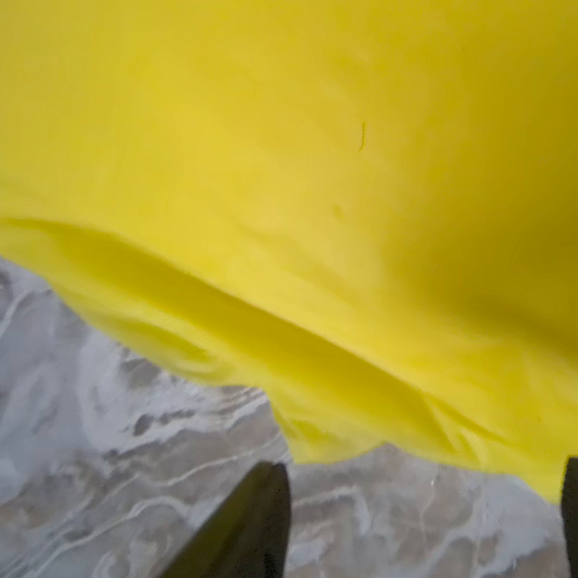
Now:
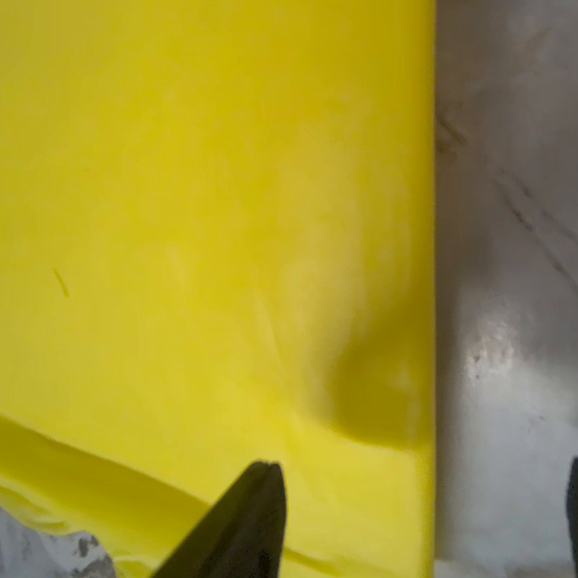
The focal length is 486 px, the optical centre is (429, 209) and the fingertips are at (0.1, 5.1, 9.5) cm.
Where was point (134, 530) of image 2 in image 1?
[329, 390]
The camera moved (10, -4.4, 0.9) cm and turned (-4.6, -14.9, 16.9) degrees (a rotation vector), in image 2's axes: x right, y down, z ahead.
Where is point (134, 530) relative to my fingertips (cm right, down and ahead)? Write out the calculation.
Match in image 1: (329, 390)
Lens distortion: small
Without the rotation = (329, 390) rotated by (4.6, 14.9, -16.9) degrees = (505, 348)
Parallax in x = 505 − 134 = 371 px
Pixels from centre = 505 − 429 = 76 px
Depth = (focal length × move right − pixels from centre × move ahead) ÷ parallax = (486 × 10 − 76 × 0.9) ÷ 371 = (4860 − 68.4) ÷ 371 = 4791.6 ÷ 371 = 12.9 cm
Right of the camera ≈ -7.9 cm
Down from the camera ≈ 8.0 cm
Offset = (right, down, depth) − fingertips = (-7.9, 8.0, 12.9) − (0.1, 5.1, 9.5) = (-8.0, 2.9, 3.4) cm
If I closed now, would that point be between the fingertips? no
